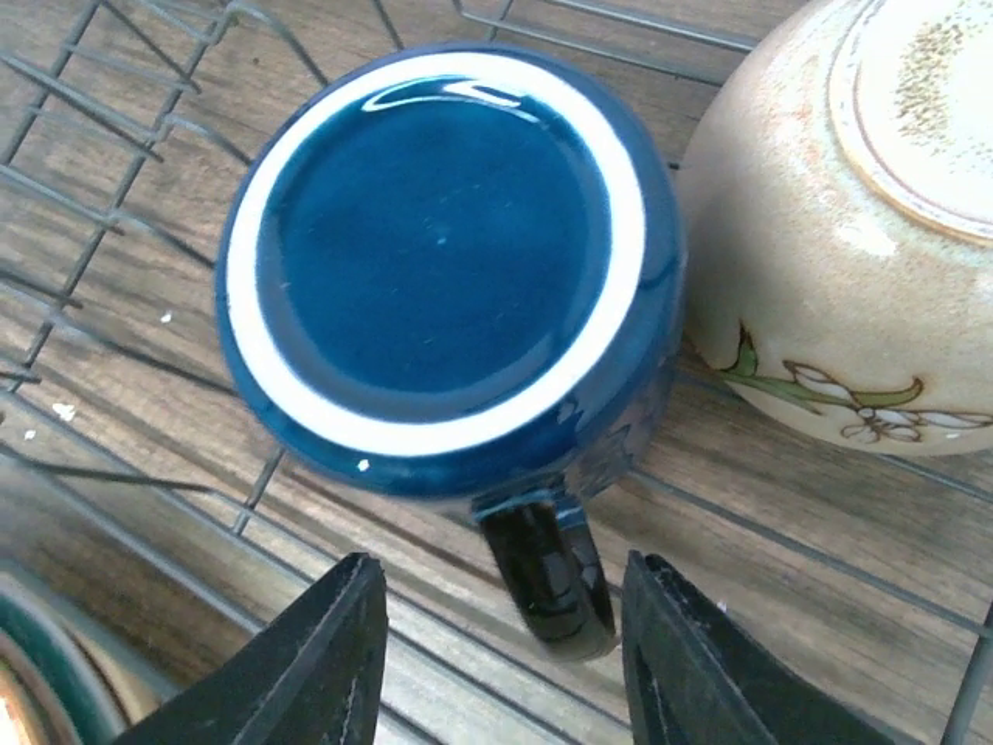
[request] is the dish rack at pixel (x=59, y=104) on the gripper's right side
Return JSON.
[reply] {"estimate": false}
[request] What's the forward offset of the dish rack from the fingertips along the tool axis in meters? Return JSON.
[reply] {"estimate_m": 0.212}
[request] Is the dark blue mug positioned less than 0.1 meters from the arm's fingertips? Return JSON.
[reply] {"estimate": true}
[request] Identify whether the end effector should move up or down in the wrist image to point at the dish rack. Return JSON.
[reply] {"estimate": "up"}
